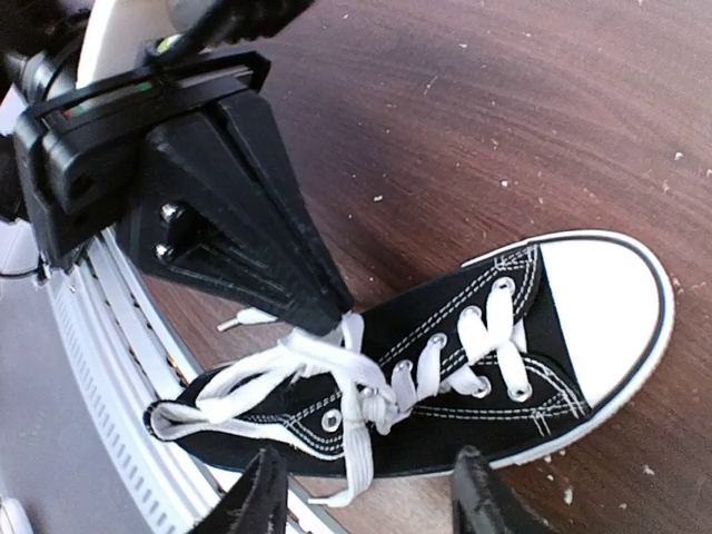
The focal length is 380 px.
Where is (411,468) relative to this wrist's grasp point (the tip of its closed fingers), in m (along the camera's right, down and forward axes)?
(0.019, 0.032, 0.051)

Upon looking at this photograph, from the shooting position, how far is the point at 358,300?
202 mm

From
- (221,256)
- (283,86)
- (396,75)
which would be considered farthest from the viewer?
(283,86)

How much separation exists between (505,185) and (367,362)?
12.8 cm

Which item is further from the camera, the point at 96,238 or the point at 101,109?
the point at 96,238

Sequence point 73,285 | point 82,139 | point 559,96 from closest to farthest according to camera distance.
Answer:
point 82,139
point 559,96
point 73,285

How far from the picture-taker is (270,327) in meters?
0.218

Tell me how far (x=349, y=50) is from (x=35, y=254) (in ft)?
1.640

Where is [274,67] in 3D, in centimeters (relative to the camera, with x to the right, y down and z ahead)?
(-7.7, -17.4, 29.6)

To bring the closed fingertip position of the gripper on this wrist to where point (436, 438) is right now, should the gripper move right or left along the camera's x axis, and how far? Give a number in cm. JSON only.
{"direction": "right", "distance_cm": 2.9}

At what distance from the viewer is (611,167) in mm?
170

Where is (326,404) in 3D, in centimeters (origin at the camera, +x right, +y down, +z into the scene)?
(-1.5, 5.8, 14.9)

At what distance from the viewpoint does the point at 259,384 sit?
0.435 feet

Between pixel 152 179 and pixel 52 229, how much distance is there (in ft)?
0.112

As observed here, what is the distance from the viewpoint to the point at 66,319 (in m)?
0.312

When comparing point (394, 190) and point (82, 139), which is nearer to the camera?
point (82, 139)

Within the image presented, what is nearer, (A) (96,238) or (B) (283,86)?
(B) (283,86)

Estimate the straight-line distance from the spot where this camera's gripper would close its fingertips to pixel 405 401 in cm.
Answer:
4.1

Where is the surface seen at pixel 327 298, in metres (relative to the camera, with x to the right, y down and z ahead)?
(-0.011, 0.010, 0.115)

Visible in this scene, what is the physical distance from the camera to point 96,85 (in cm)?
7.9

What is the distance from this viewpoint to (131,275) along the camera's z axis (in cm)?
28.8

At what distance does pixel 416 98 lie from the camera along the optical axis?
229mm

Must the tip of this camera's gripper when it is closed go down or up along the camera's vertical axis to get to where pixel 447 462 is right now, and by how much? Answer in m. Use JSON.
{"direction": "down", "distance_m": 0.027}

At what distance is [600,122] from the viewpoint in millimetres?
178

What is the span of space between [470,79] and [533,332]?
0.169 m

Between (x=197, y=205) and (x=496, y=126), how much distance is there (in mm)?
175

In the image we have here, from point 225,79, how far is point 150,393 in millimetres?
234
